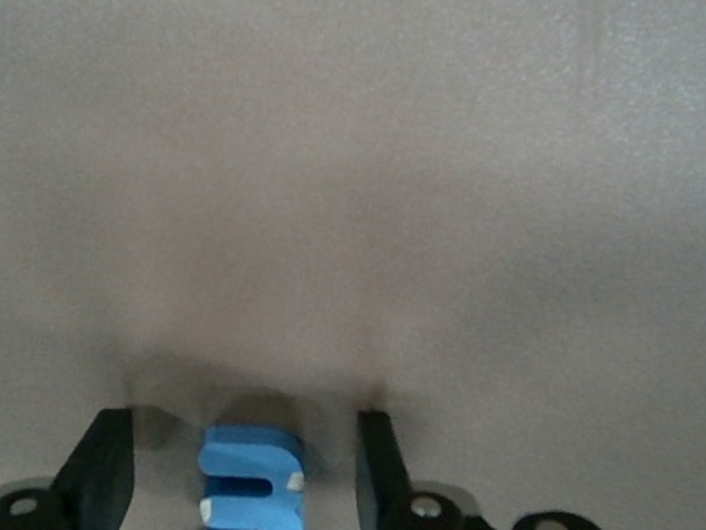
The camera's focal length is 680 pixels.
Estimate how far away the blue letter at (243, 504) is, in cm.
15.5
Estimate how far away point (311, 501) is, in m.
0.160
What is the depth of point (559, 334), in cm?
14.9
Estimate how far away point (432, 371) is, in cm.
15.2
